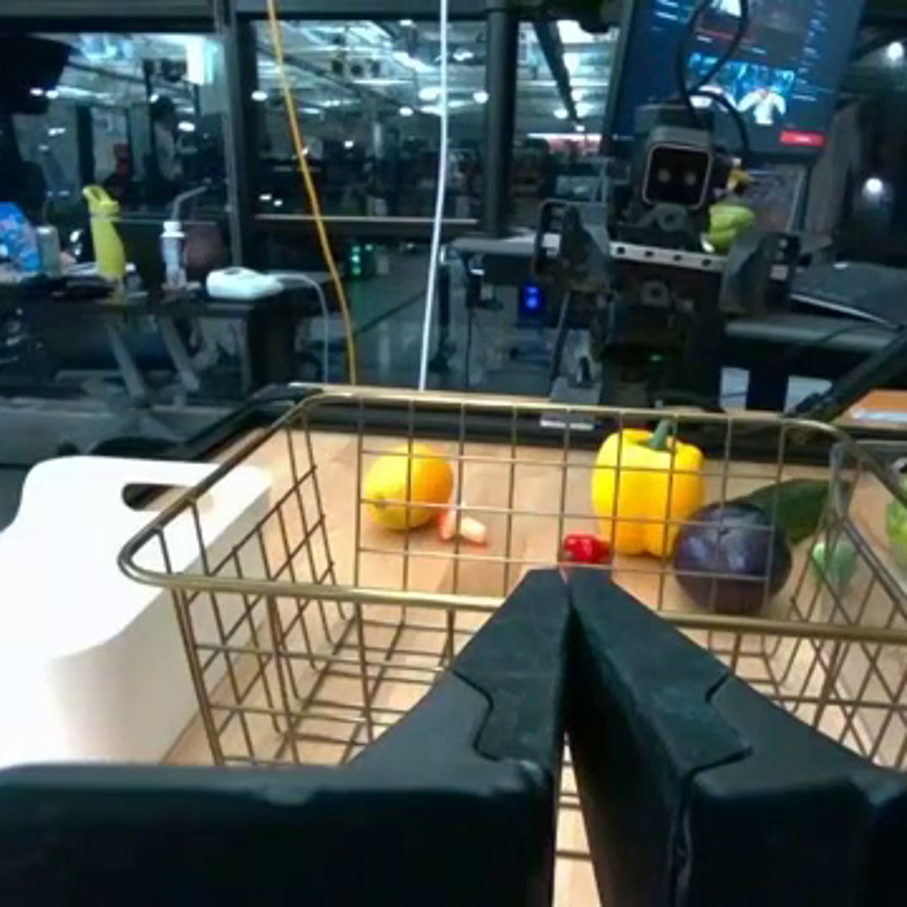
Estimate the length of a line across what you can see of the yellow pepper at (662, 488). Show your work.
True span ≈ 6.9 cm
Edges: (593, 488), (701, 488)
Span in the image = 701 - 593 = 108 px
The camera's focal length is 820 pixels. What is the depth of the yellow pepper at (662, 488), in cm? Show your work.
Distance from the camera = focal length × true span / span in the image = 820 × 6.9 / 108 = 52.4 cm
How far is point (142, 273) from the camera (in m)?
2.26
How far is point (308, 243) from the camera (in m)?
3.17
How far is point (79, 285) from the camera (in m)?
2.11
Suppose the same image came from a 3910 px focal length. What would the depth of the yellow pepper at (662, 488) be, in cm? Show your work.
Distance from the camera = focal length × true span / span in the image = 3910 × 6.9 / 108 = 249.8 cm
